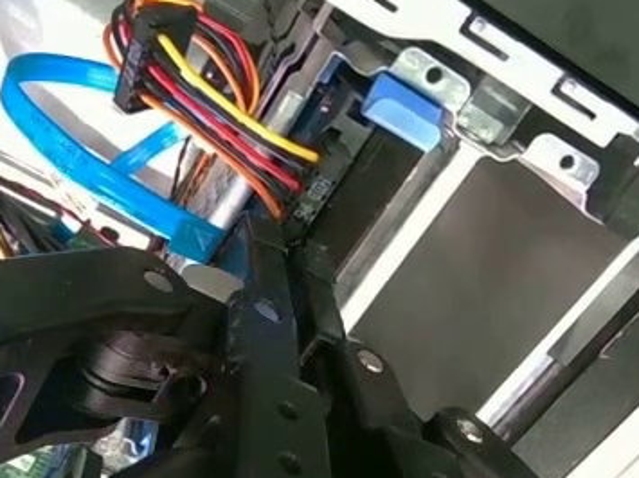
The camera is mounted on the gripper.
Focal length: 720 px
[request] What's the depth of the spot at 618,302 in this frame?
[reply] I'd estimate 16.6 cm.
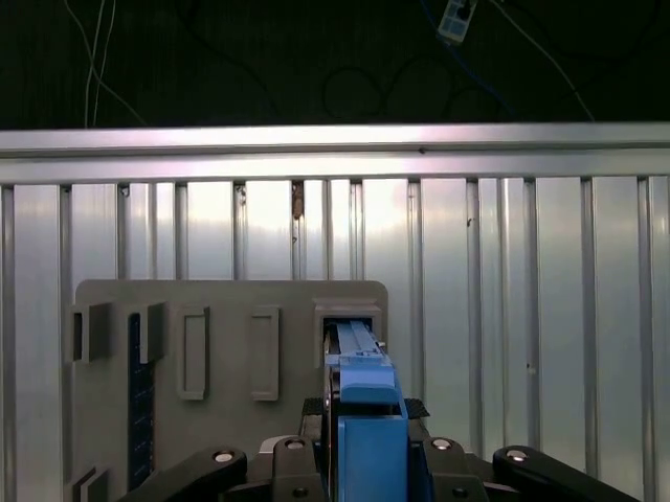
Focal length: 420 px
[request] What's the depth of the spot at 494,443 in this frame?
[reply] I'd estimate 28.2 cm.
